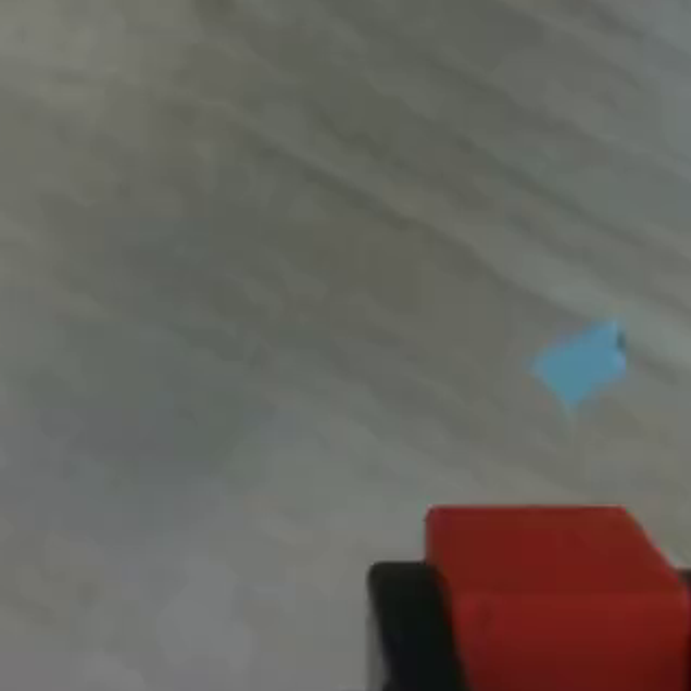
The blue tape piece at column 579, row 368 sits 22.8 centimetres from the camera.
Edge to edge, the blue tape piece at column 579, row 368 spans 1.0 centimetres.
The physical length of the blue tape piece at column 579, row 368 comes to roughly 1.5 centimetres.
